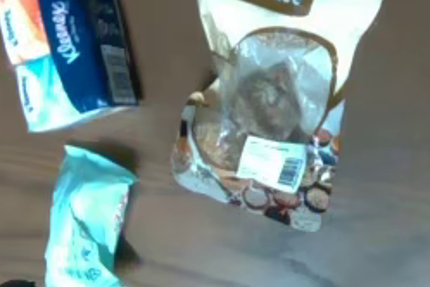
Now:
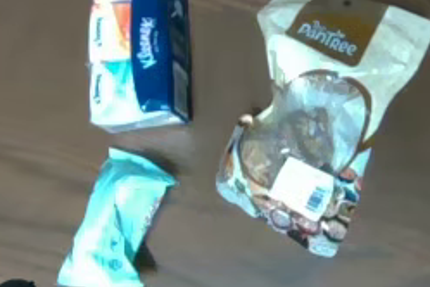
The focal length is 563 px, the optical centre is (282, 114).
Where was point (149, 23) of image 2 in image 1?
[61, 8]
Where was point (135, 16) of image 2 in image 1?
[44, 3]
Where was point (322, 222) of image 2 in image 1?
[301, 192]
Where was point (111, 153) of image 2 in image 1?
[67, 149]
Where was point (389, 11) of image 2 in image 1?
out of view
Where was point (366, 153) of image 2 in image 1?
[339, 106]
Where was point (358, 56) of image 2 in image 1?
[307, 4]
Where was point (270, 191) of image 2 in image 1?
[237, 172]
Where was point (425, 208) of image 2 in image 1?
[414, 158]
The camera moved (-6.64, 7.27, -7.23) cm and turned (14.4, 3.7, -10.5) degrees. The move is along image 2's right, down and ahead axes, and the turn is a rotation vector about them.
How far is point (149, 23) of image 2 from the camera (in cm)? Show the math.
Same point in image 1: (61, 8)
Lens distortion: small
Corrected for the turn = (61, 8) rotated by (-14.4, -3.7, 10.5) degrees = (34, 107)
Parallax in x = 34 - 149 = -115 px
Pixels from centre = 34 - 282 = -248 px
Depth = (focal length · move right - pixels from centre · move ahead) / parallax = (563 · (-6.64) - (-248) · (-7.23)) / (-115) = (-3738.32 - 1793.04) / (-115) = -5531.36 / (-115) = 48.1 cm
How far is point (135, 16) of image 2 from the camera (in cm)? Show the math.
Same point in image 1: (44, 3)
Lens distortion: small
Corrected for the turn = (44, 3) rotated by (-14.4, -3.7, 10.5) degrees = (19, 99)
Parallax in x = 19 - 135 = -116 px
Pixels from centre = 19 - 282 = -263 px
Depth = (focal length · move right - pixels from centre · move ahead) / parallax = (563 · (-6.64) - (-263) · (-7.23)) / (-116) = (-3738.32 - 1901.49) / (-116) = -5639.81 / (-116) = 48.6 cm
